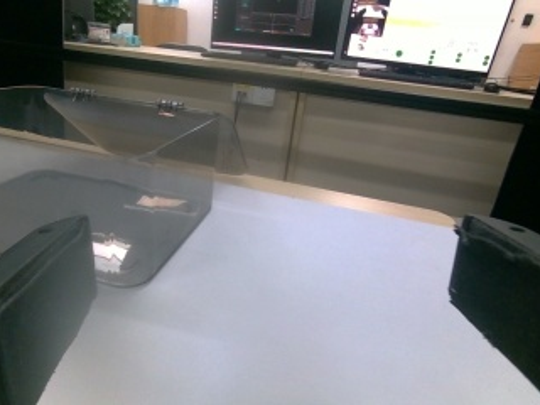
Prompt: Tell me how far into the scene point <491, 199> sits, measured from the camera.
Response: 1.49 meters, roughly.

Prompt: Estimate how far from the lens point <194, 338> is.
Response: 0.22 meters or so.

Prompt: From the viewpoint of this shot, is point <220, 19> under 3.8 meters away?
Response: yep

Prompt: Point <216, 48> is less than 1 meter from camera, true?
Response: nope

Prompt: Where along the depth axis is point <304, 176>, counting from the camera?
Response: About 1.60 meters from the camera.

